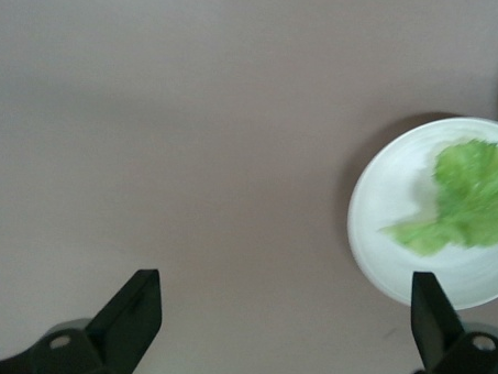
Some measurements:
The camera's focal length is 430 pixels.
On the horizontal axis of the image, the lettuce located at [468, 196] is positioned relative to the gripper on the right.
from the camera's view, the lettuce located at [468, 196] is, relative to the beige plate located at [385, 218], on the right.
